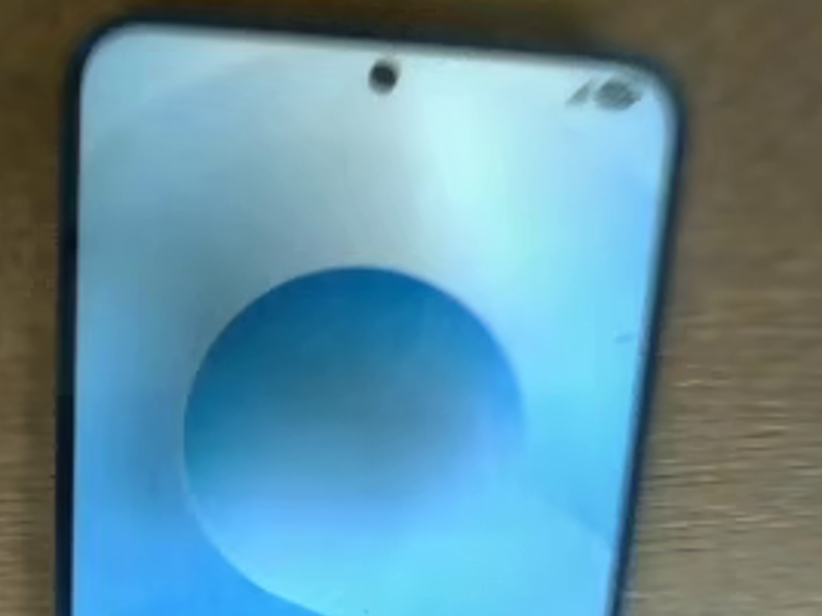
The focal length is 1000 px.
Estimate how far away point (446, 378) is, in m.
0.127
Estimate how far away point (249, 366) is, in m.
0.125
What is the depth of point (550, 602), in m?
0.135
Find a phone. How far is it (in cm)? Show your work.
Position in the image: (366, 209)
Edges: (61, 510), (625, 534)
Span in pixels = √((625 − 61)² + (534 − 510)²) = 565 px
Actual span ≈ 7.5 cm
Depth = focal length × actual span ÷ span in pixels = 1000 × 7.5 ÷ 565 = 13.3 cm
